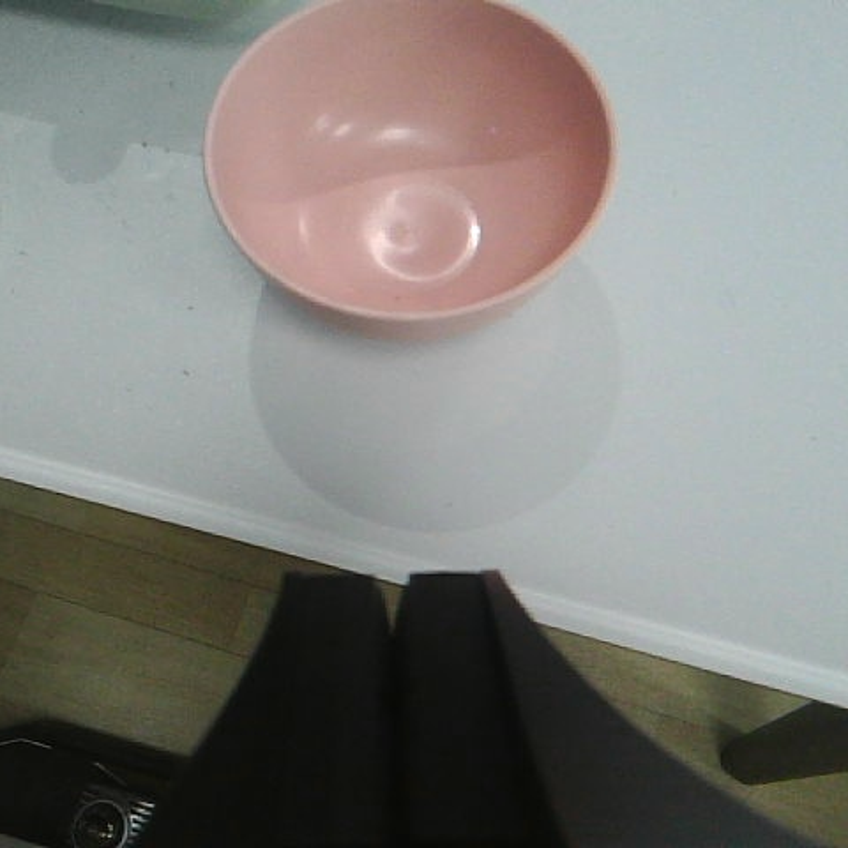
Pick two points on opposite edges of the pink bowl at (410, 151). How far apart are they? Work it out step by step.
Actual size ≈ 13.1 cm
Edges: (205, 164), (610, 164)
Apparent size = 610 - 205 = 405 px
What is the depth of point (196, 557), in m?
1.084
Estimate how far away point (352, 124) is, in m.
0.351
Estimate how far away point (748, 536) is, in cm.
29.0
